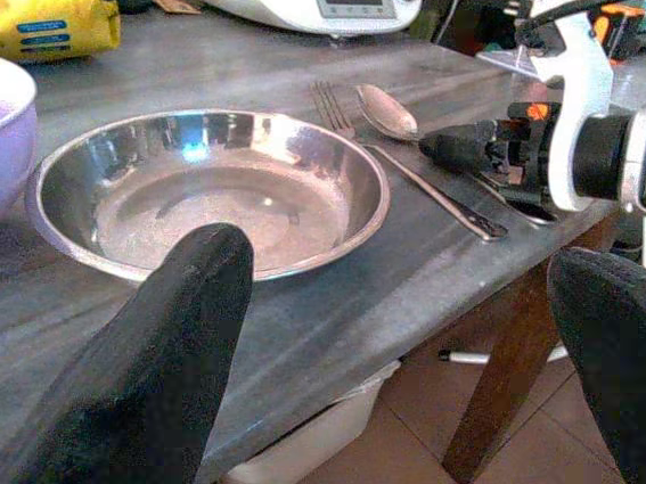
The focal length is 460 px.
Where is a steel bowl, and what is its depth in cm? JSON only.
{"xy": [217, 188], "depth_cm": 25.3}
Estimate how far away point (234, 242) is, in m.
0.09
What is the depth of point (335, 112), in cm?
38.8
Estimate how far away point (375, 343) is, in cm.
19.3
